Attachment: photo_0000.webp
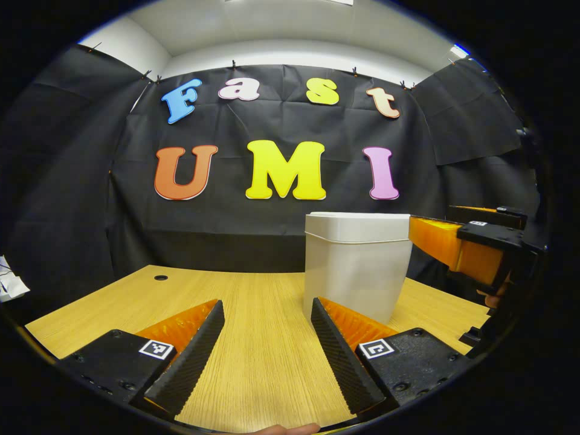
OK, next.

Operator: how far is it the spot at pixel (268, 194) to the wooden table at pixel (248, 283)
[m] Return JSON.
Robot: {"estimate_m": 0.395}
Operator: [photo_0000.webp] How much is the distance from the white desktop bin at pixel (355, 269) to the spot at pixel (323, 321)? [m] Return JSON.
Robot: {"estimate_m": 0.186}
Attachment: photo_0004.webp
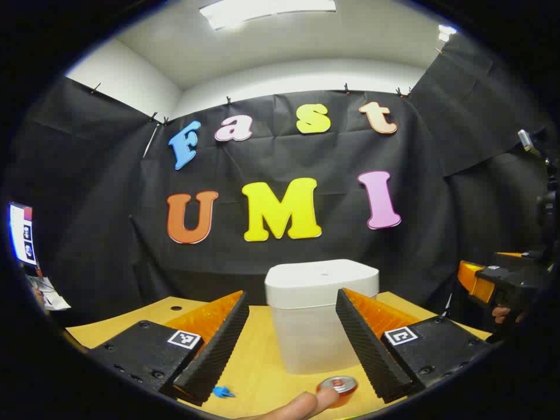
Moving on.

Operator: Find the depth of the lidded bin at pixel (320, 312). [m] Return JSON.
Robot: {"estimate_m": 0.226}
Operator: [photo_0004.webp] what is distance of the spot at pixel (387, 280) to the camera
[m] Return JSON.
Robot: {"estimate_m": 0.631}
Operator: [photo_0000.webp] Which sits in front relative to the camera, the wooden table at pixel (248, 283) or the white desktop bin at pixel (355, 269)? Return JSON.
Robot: {"estimate": "white desktop bin"}
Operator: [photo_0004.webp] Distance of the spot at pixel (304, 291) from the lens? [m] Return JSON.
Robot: {"estimate_m": 0.231}
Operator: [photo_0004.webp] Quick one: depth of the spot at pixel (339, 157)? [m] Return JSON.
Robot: {"estimate_m": 0.800}
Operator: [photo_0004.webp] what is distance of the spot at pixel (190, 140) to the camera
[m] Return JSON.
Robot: {"estimate_m": 0.911}
